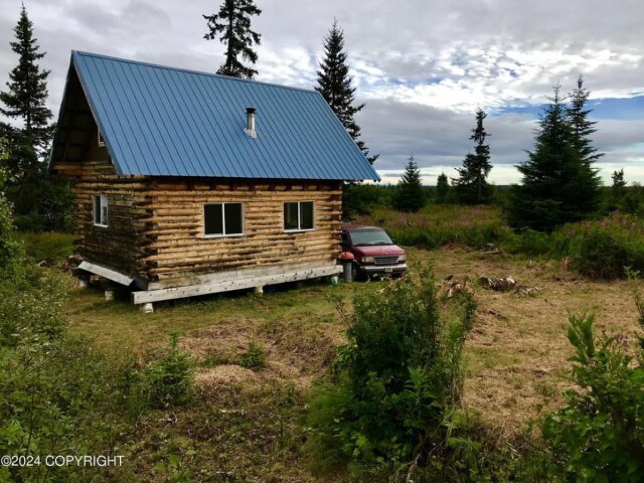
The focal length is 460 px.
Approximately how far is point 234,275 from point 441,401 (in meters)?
10.0

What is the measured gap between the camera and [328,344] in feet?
28.1

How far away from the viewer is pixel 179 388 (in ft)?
22.3

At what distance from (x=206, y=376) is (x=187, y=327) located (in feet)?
12.7

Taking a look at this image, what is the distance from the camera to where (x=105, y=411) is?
625 centimetres

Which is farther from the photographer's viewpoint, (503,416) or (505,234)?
(505,234)

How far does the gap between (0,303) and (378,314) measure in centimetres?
668

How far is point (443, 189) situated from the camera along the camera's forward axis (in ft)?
161

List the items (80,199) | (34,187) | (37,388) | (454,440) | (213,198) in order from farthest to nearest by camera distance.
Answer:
(34,187) → (80,199) → (213,198) → (37,388) → (454,440)

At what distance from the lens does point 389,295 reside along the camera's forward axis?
575cm

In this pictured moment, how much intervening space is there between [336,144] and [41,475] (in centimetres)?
1456

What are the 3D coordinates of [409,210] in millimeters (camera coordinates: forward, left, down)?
(39438, -7531, -2711)

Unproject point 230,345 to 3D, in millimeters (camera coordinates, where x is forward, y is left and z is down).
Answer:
(9336, 1870, 2134)

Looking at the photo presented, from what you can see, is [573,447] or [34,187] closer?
[573,447]

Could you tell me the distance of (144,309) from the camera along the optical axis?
1255cm

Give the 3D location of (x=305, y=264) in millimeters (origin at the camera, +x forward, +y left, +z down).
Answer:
(15844, 586, 810)

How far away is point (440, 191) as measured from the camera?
49156 mm

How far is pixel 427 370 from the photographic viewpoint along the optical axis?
515 cm

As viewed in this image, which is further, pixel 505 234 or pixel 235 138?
pixel 505 234

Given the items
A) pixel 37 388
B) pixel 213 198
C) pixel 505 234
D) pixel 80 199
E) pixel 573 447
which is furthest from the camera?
pixel 505 234

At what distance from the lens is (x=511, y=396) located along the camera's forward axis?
618 centimetres

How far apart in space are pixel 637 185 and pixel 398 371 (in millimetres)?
37240

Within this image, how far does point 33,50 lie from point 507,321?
30817 mm
